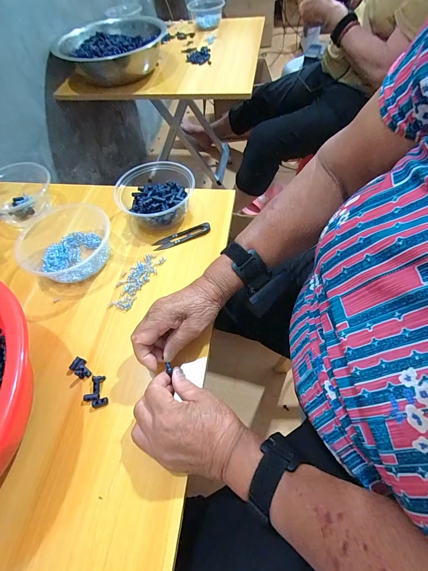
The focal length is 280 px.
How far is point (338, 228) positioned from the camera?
245 mm

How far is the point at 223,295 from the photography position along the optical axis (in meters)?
0.352

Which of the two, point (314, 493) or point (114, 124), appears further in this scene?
point (114, 124)

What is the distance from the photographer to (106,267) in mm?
457

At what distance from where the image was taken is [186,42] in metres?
0.967

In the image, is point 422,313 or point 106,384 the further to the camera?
point 106,384

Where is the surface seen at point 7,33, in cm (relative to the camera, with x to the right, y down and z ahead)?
(-47.4, -57.8, 63.7)

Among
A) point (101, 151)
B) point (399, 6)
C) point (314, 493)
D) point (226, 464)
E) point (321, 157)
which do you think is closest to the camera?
point (314, 493)

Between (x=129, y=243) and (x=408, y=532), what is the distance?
1.550 feet

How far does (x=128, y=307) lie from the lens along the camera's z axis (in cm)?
41.8

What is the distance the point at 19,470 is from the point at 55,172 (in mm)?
814

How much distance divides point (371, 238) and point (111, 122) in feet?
4.066

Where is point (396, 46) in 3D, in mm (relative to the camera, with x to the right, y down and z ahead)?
(451, -591, 688)

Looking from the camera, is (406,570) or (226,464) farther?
(226,464)

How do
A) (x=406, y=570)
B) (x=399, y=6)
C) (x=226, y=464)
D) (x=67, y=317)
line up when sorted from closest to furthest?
(x=406, y=570)
(x=226, y=464)
(x=67, y=317)
(x=399, y=6)

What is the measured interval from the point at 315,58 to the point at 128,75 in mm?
871

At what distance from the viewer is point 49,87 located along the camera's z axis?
751mm

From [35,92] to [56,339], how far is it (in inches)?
29.61

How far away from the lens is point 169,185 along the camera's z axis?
502mm

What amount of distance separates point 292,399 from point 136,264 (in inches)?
24.53

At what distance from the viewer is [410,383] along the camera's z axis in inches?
7.02

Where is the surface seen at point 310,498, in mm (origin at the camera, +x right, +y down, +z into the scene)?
(77, 170, 222)

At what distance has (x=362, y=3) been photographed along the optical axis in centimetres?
79.3
